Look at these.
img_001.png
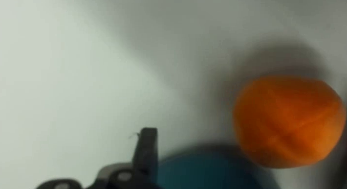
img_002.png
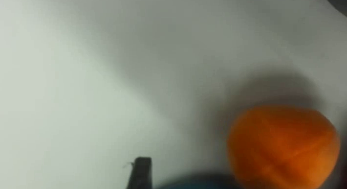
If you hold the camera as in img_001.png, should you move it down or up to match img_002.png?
up
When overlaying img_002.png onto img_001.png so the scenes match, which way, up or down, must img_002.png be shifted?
up
